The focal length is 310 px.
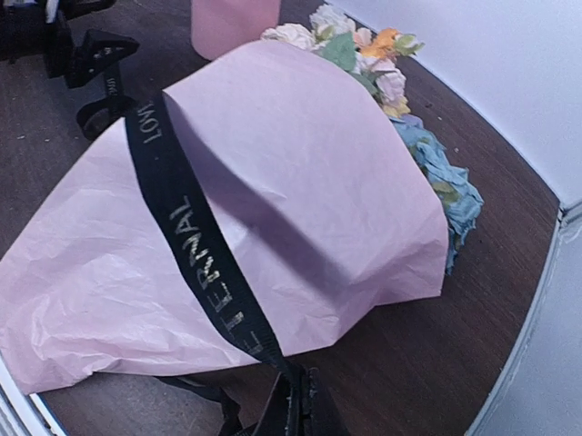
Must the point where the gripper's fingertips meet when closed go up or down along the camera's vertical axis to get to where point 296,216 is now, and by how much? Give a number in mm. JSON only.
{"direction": "up", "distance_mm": 54}

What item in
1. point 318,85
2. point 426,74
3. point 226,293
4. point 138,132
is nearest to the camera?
point 226,293

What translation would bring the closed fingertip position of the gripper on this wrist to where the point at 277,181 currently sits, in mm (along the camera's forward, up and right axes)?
(75, 73, -11)

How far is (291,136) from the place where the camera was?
168 mm

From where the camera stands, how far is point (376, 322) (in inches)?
10.94

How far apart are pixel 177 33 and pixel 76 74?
9.14 inches

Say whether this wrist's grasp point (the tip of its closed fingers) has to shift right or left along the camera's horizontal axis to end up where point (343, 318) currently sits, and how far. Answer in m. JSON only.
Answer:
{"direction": "right", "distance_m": 0.031}

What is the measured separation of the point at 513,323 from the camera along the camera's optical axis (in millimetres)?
301

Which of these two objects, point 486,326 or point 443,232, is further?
point 486,326

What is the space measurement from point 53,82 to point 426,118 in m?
0.56

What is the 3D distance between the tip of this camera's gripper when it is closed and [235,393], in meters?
0.18

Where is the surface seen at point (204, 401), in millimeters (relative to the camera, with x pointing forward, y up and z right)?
(223, -159, -78)

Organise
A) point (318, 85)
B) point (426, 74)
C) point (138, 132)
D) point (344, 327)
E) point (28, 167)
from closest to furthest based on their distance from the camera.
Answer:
point (138, 132) → point (318, 85) → point (344, 327) → point (28, 167) → point (426, 74)

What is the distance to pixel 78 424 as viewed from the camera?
18.6cm

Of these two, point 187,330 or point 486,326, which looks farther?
point 486,326

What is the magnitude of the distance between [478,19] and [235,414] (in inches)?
24.15

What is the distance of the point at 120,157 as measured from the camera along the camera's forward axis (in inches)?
6.29

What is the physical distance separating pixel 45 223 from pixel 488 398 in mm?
454

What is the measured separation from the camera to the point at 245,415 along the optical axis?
22.4 cm

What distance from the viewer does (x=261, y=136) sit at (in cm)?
16.5

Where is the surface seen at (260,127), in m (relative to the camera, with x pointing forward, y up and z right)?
(0.165, 0.049, -0.019)

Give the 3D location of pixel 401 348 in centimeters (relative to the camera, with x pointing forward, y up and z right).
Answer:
(27.1, -12.9, 10.3)

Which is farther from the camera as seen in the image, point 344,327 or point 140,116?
point 344,327

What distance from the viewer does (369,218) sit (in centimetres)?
17.7

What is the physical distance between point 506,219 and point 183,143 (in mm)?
414

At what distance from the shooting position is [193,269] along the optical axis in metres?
0.10

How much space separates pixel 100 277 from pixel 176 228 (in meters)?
0.14
